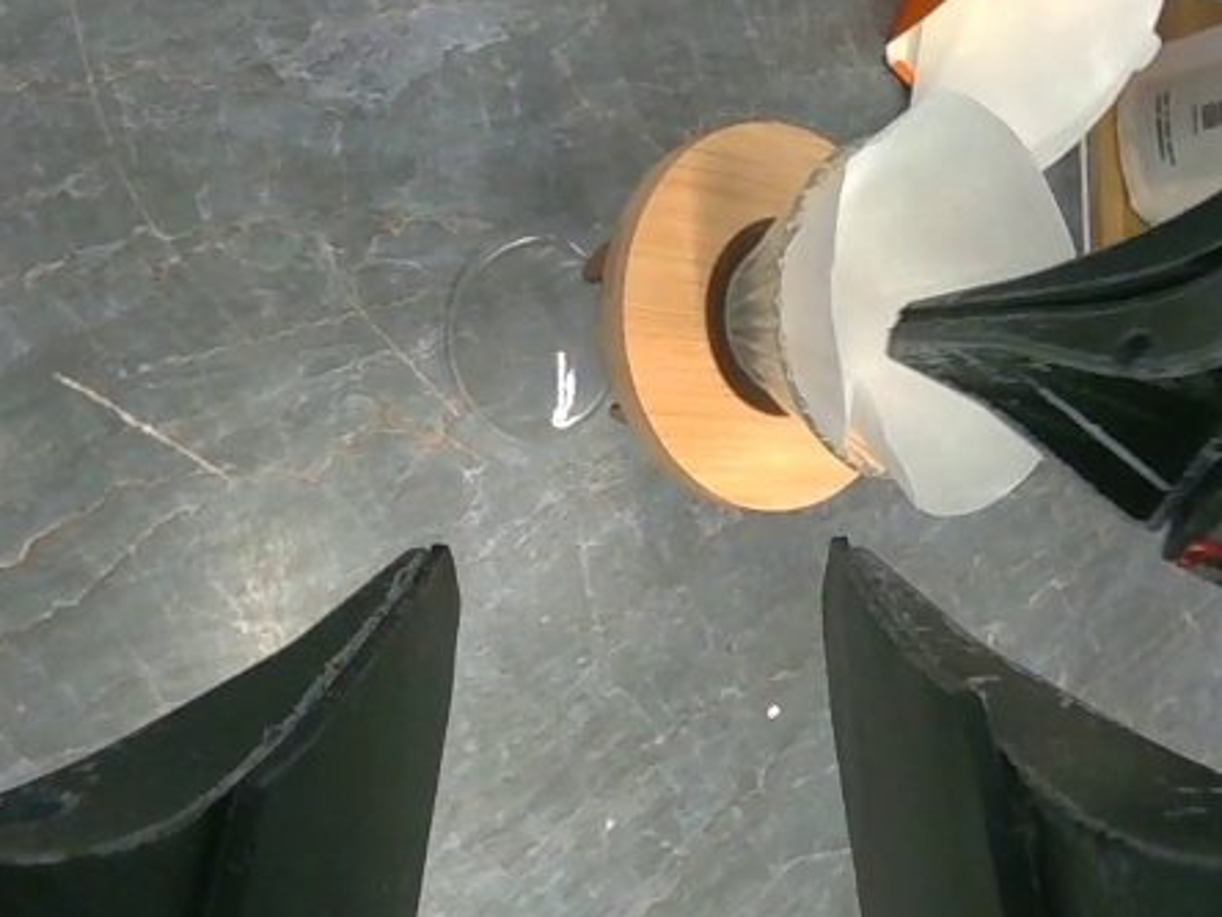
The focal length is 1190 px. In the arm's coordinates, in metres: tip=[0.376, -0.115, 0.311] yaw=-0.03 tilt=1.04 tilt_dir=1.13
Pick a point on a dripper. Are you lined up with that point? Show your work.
Dripper: at (678, 345)
Going straight down, the gripper lands at: (133, 497)
Error right in the picture ≈ 0.119 m
Error up in the picture ≈ 0.046 m
Picture right, in the arm's axes = (cos(yaw), sin(yaw)) = (cos(-0.03), sin(-0.03)) = (1.000, -0.030)
Picture up, in the arm's axes = (-sin(yaw), cos(yaw)) = (0.030, 1.000)
Move = error right × picture right + error up × picture up = 0.119 × (1.000, -0.030) + 0.046 × (0.030, 1.000) = (0.120, 0.042) m
Goal = tip + move = (0.376, -0.115) + (0.120, 0.042) = (0.496, -0.073) m
Distance to move = √(0.120² + 0.042²) = 0.127 m
Lined up (within 0.02 m)? 0.127 ≥ 0.02, so no
